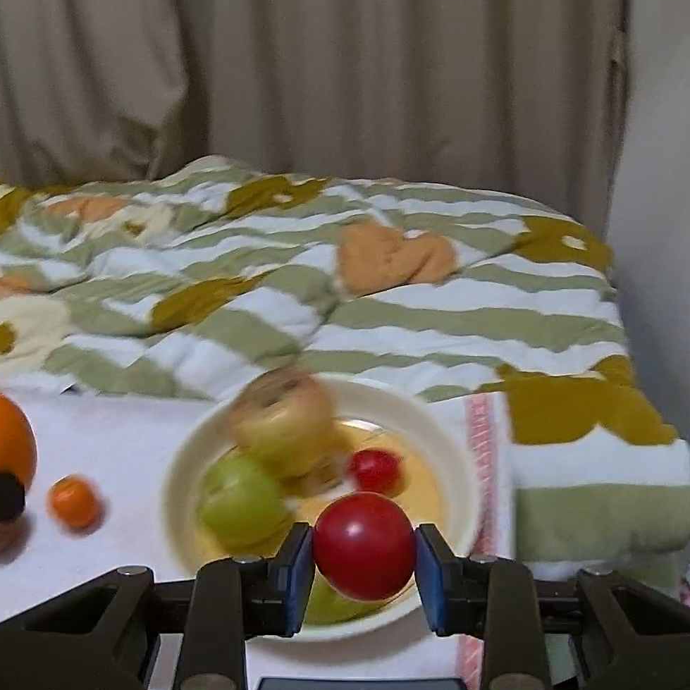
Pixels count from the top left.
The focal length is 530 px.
With only rightward moves allowed in the camera's view, which of the small red tomato at (x=376, y=469) or the small mandarin at (x=75, y=501) should be moved to close the gap between them?
Answer:
the small mandarin
Does a tool sliding straight from the small mandarin at (x=75, y=501) to the green apple at (x=241, y=503) move toward the image's left edge?
Answer:
no
If the small red tomato at (x=376, y=469) and the green apple at (x=241, y=503) are sorted by x with reverse=True, which ends up last, the small red tomato at (x=376, y=469) or the green apple at (x=241, y=503)?
Answer:
the green apple
